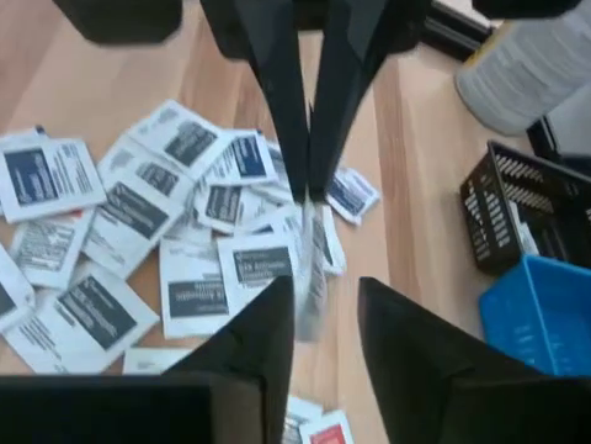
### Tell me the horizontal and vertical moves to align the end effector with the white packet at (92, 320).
0.11 m left, 0.06 m down.

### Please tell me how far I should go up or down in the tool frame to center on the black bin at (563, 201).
0.07 m down.

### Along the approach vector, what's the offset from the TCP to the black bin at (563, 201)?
0.29 m.

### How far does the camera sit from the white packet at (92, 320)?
0.20 m.

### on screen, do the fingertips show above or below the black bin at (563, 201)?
Below.

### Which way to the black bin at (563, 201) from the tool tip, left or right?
Right.

